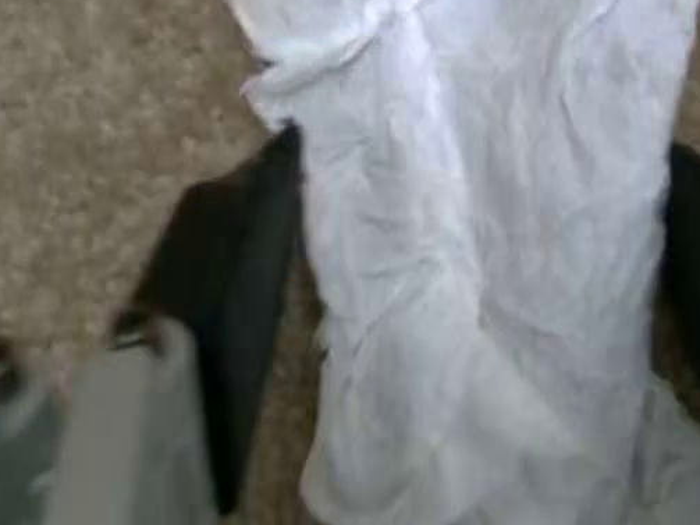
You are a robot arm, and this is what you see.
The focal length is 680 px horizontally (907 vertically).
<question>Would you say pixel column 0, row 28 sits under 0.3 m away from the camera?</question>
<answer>yep</answer>
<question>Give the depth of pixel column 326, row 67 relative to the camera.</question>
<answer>approx. 0.13 m</answer>
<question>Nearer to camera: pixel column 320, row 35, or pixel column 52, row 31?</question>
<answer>pixel column 320, row 35</answer>
